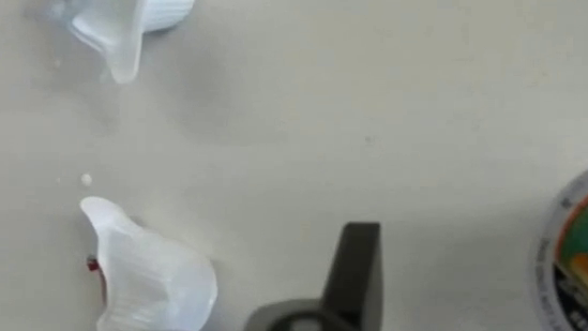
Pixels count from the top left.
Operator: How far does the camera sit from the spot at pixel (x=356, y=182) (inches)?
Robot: 8.8 in
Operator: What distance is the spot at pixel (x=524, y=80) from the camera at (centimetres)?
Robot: 19.8 cm
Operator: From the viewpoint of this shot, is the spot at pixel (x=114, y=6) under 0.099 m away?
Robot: nope
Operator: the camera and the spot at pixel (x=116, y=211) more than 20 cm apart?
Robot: yep
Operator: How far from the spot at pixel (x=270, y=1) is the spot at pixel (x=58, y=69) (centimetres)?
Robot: 8.2 cm
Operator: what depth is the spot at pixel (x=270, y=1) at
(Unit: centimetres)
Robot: 23.3 cm
